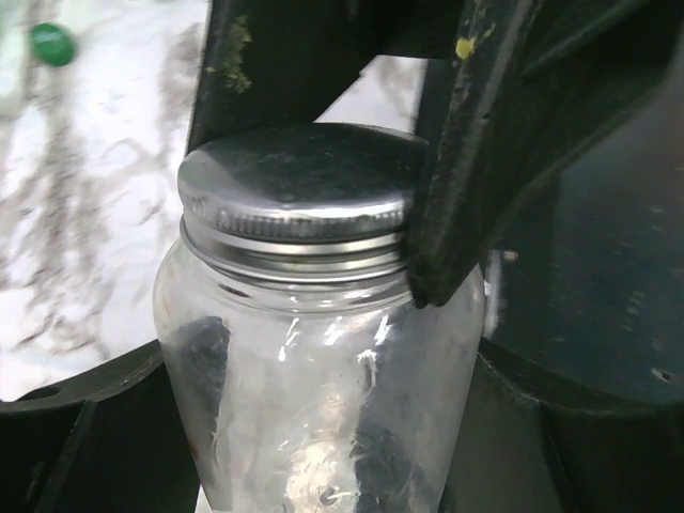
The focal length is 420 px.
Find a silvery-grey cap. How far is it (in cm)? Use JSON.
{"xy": [310, 198], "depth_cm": 6.4}
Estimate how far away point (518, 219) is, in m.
0.395
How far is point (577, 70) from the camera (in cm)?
8.1
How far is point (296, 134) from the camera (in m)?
0.092
